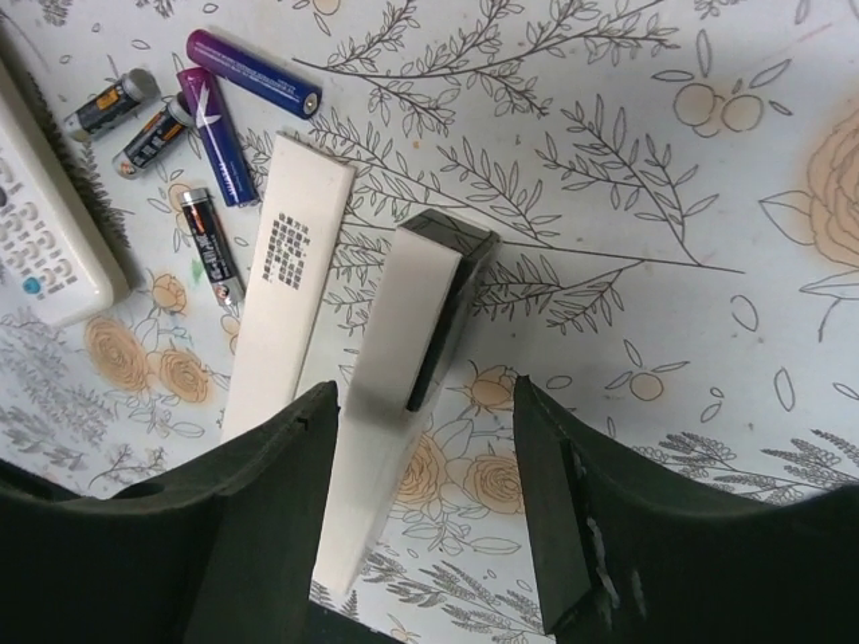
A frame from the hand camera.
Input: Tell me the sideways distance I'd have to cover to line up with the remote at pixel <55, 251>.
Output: 0.141 m left
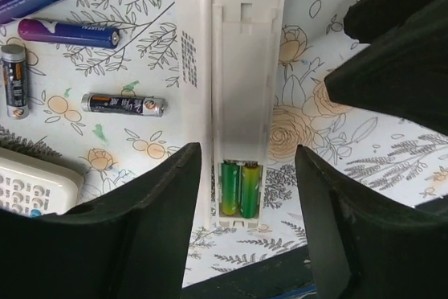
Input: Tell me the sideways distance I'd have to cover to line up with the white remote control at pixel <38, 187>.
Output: 0.125 m left
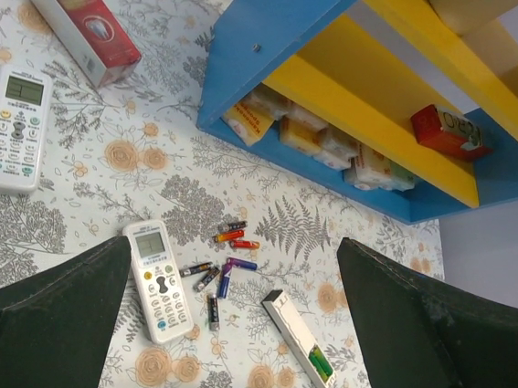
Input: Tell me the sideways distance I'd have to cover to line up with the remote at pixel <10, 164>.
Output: 0.210 m left
